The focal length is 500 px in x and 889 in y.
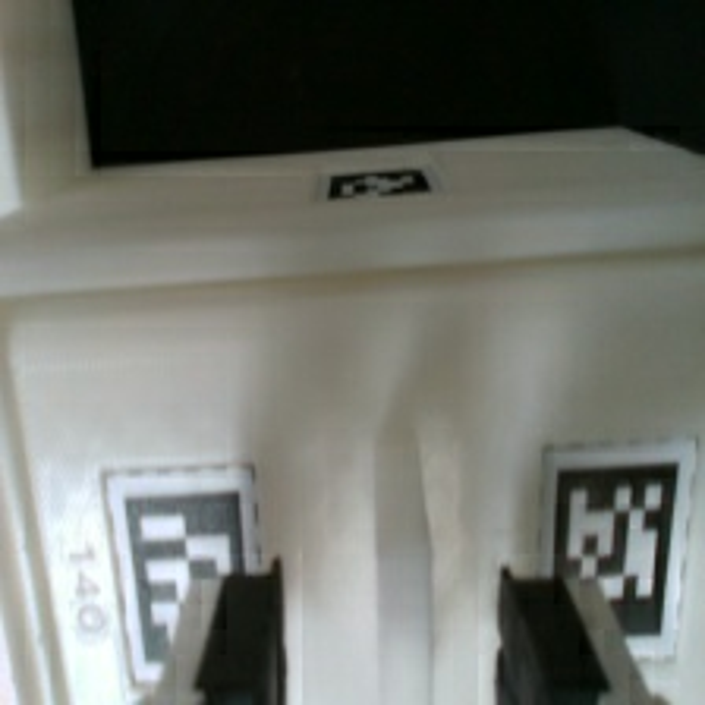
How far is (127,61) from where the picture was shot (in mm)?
125

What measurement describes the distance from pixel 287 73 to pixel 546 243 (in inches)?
2.88

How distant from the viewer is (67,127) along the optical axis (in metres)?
0.121

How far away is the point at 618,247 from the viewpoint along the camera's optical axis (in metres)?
0.079

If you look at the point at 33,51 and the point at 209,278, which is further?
the point at 33,51

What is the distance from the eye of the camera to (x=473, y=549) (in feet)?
0.294

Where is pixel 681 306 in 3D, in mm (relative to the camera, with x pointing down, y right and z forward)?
(-4, 53, 81)

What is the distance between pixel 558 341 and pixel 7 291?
89mm

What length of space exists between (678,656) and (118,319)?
0.106 m

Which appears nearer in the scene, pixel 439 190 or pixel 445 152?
pixel 439 190

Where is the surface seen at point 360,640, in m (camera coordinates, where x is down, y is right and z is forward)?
(0.031, 0.001, 0.093)

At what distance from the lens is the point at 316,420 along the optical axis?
0.278 feet

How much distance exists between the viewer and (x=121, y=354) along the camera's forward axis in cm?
8.2

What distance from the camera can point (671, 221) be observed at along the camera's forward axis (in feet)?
0.257

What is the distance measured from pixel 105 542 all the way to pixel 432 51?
9.6 cm

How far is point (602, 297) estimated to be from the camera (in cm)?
8.1

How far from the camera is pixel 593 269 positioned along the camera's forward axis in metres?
0.080

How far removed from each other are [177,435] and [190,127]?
0.198 feet

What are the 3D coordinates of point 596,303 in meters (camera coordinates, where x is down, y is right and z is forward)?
(-0.004, 0.039, 0.081)

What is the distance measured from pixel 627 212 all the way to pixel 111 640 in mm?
99

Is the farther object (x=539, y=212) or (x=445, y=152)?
(x=445, y=152)
